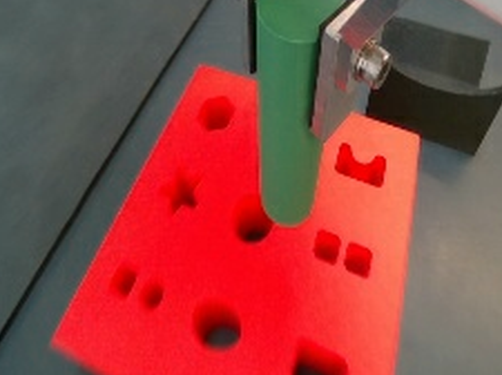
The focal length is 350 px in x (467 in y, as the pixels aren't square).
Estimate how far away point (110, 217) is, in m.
0.348
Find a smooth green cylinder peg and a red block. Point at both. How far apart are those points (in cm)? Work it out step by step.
Smooth green cylinder peg: pixel (293, 5), depth: about 12.7 cm
Red block: pixel (219, 318), depth: about 27.5 cm
Gap across the image: about 14.6 cm
Depth gap = 27.5 - 12.7 = 14.8 cm
Distance = sqrt(gap across the image^2 + depth gap^2) = sqrt(14.6^2 + 14.8^2) = 20.8 cm
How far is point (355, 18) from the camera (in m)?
0.108
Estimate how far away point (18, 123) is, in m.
0.314
